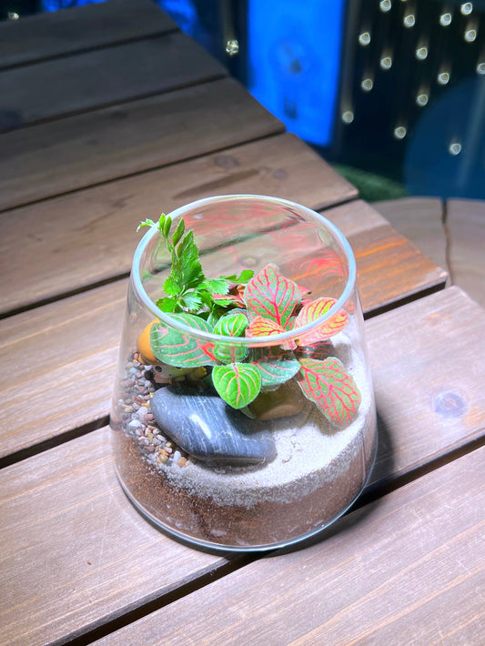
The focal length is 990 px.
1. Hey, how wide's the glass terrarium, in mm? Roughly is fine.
104 mm
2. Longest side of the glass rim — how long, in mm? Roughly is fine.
89 mm
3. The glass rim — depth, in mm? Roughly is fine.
372 mm
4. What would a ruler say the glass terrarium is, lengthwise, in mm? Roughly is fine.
147 mm
